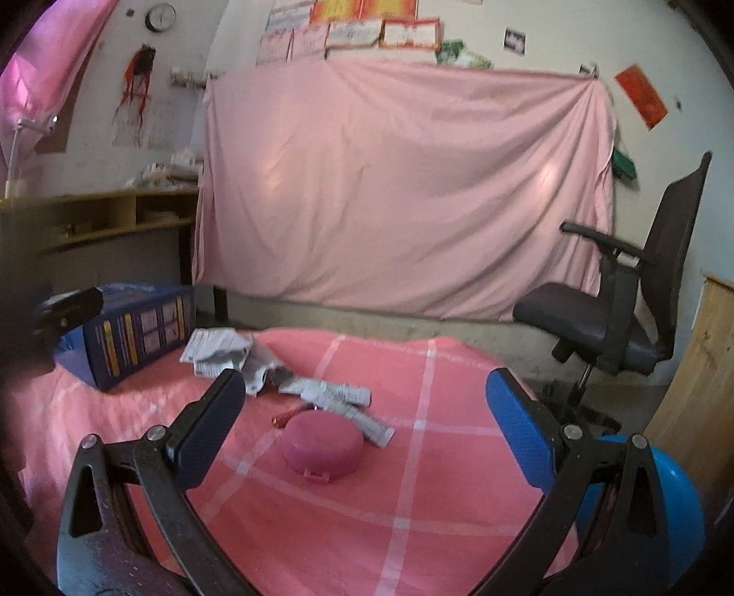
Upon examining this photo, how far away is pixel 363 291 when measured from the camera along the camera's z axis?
1.169 m

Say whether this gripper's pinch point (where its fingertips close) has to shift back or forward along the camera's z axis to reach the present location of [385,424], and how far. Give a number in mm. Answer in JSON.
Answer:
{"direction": "forward", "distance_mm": 78}

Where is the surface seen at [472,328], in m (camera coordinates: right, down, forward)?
(0.471, 0.153, 1.134)

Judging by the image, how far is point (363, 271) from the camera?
3.752 ft

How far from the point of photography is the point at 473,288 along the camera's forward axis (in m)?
1.045

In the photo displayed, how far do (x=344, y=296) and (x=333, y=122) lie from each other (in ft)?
2.456

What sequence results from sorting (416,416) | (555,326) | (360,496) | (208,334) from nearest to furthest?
(360,496), (416,416), (208,334), (555,326)

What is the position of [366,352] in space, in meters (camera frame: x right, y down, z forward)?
(0.004, 0.064, 0.295)

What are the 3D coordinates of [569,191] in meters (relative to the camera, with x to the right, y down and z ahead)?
(0.808, -0.395, 0.830)

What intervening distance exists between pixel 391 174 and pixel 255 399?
0.994 m

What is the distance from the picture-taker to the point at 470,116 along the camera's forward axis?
87.9cm

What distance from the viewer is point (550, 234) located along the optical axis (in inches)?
35.19

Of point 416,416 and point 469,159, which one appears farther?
point 469,159

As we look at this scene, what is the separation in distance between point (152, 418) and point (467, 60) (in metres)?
1.399

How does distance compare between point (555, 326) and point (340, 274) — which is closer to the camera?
point (555, 326)

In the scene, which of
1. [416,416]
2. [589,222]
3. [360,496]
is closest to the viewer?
[360,496]

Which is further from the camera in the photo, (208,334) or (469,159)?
(469,159)

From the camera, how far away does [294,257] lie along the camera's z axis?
118.6 centimetres

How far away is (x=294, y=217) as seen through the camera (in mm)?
1140

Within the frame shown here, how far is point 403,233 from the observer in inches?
42.00

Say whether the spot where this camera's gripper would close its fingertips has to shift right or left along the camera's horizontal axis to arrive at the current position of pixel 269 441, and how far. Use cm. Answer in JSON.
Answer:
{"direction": "left", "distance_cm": 6.8}

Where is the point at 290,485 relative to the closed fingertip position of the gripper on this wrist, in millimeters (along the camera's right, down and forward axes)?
(-45, 82, 10)

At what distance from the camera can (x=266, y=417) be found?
197 mm

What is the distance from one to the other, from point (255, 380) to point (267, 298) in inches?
46.66

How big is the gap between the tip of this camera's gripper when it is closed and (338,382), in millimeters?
134

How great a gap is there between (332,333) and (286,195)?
3.152 feet

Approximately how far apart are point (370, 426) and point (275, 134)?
4.062 feet
